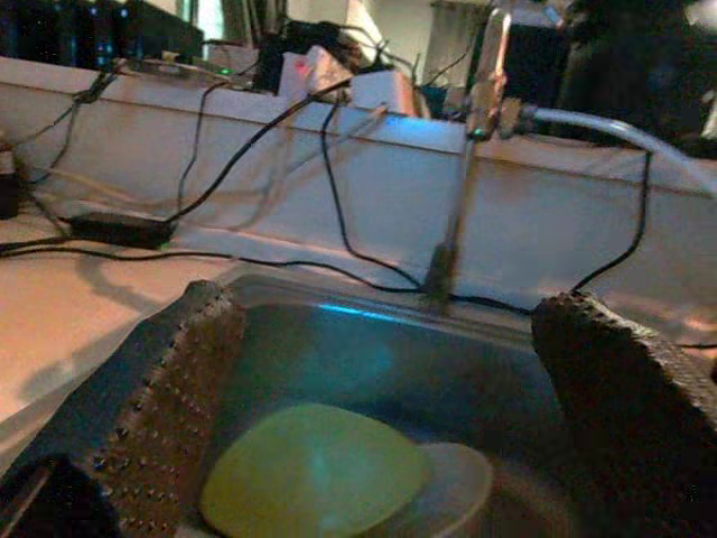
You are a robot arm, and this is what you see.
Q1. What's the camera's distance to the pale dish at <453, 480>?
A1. 0.436m

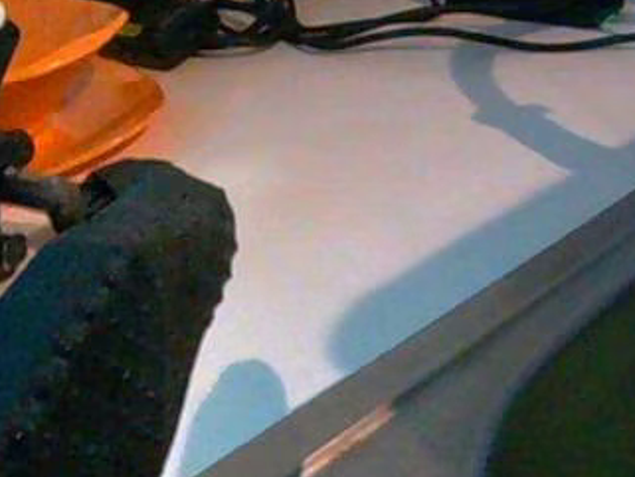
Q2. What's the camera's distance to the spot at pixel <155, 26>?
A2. 0.533m

